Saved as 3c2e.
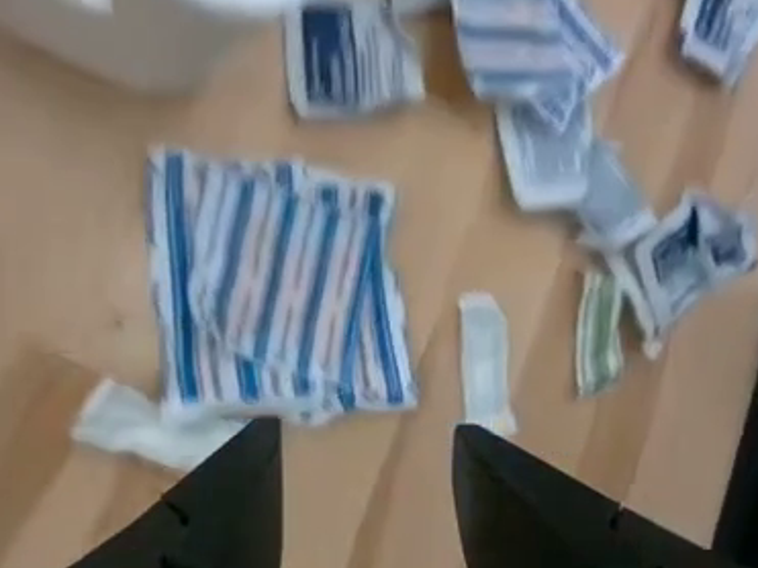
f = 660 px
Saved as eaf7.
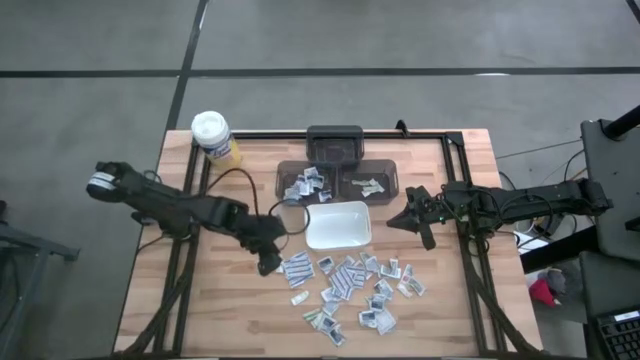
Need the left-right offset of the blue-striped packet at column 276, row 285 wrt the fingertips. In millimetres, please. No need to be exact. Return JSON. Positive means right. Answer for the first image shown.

{"right_mm": -24}

